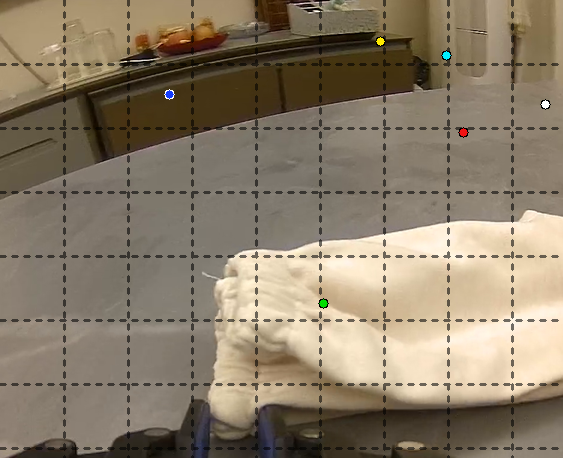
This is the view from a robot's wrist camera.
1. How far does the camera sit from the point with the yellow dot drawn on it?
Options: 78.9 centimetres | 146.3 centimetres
146.3 centimetres
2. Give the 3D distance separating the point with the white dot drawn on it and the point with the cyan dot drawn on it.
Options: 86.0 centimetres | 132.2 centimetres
132.2 centimetres
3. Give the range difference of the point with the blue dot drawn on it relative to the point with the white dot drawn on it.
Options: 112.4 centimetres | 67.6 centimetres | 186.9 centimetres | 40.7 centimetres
67.6 centimetres
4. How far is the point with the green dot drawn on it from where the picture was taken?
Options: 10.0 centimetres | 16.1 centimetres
16.1 centimetres
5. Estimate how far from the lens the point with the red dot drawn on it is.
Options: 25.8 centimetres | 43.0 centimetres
43.0 centimetres
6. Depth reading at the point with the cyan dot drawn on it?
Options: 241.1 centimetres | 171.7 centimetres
171.7 centimetres
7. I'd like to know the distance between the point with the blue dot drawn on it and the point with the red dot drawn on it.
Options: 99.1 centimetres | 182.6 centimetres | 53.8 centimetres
99.1 centimetres
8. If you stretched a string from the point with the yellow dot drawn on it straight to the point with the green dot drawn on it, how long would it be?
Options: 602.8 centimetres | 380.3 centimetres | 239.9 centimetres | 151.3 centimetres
151.3 centimetres
